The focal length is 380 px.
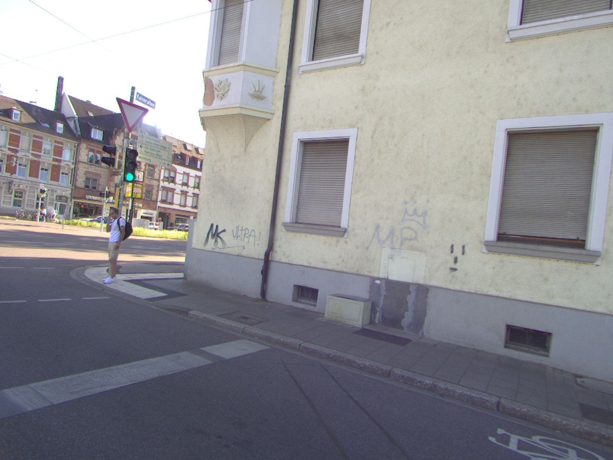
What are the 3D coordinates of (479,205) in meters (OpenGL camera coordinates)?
(2.86, 0.38, -6.19)

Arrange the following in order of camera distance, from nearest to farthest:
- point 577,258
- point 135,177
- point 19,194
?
point 577,258
point 135,177
point 19,194

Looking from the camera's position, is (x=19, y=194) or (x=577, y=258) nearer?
(x=577, y=258)

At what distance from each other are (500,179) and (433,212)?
1142 millimetres

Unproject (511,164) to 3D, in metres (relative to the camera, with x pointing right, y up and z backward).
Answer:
(3.34, 1.02, -6.14)

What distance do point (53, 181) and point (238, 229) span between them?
54.9 m

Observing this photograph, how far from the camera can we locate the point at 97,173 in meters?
57.3

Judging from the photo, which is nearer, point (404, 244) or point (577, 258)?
point (577, 258)

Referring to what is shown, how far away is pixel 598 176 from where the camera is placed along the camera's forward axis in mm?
5392

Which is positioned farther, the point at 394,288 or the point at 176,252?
the point at 176,252

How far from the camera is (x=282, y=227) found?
826 centimetres

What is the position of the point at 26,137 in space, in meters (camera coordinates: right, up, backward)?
(-35.94, 11.46, -49.46)

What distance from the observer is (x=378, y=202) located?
7.13 m

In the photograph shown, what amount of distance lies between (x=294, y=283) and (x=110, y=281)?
14.3 feet

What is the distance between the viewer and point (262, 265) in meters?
8.41

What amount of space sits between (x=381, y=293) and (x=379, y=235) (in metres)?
1.04

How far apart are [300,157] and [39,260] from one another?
28.3 feet

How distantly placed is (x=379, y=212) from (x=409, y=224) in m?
0.61

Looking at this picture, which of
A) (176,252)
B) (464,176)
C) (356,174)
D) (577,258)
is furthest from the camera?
(176,252)

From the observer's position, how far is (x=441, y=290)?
6.35 metres

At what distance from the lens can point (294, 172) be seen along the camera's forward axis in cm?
819

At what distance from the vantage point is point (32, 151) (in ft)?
164

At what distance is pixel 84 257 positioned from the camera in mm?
13271
